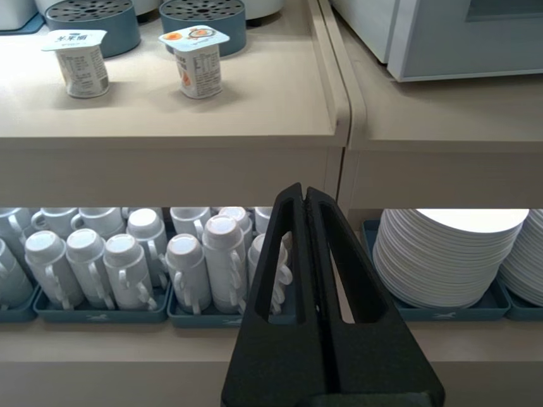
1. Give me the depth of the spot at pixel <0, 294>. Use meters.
Roughly 0.802 meters.
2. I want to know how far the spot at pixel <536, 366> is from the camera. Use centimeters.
Roughly 79.9 centimeters.
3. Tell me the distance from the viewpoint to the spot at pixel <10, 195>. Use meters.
Roughly 0.477 meters.
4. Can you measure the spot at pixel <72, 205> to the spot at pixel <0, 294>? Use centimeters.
Roughly 46.6 centimeters.
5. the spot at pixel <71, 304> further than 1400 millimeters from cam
No.
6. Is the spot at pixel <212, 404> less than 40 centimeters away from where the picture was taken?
No.
